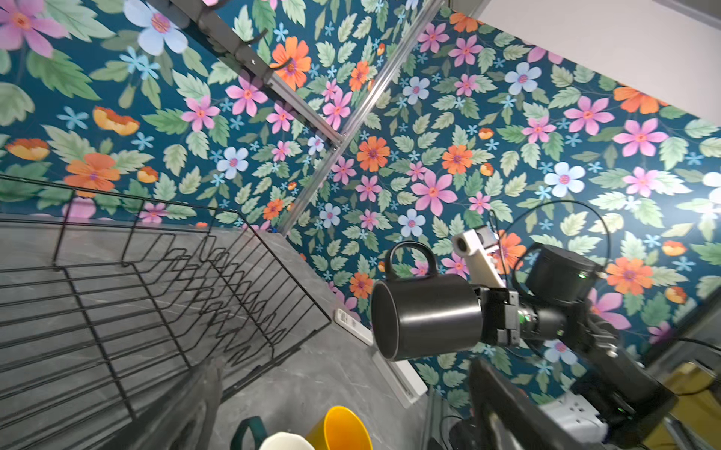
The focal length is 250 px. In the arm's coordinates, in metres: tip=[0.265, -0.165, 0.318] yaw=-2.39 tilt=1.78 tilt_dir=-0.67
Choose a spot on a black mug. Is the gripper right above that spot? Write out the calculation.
Black mug: pixel (425, 315)
Where the gripper would land: below the picture
Gap right in the picture ≈ 0.101 m
Gap up in the picture ≈ 0.144 m
Picture right, in the arm's axes = (cos(yaw), sin(yaw)) = (cos(-2.39), sin(-2.39)) = (-0.731, -0.683)
Picture up, in the arm's axes = (-sin(yaw), cos(yaw)) = (0.683, -0.731)
Move = gap right × picture right + gap up × picture up = 0.101 × (-0.731, -0.683) + 0.144 × (0.683, -0.731) = (0.025, -0.174) m
Goal = tip + move = (0.265, -0.165) + (0.025, -0.174) = (0.290, -0.339) m
Length of the move = √(0.025² + (-0.174)²) = 0.176 m
Lined up (within 0.02 m)? 0.176 ≥ 0.02, so no
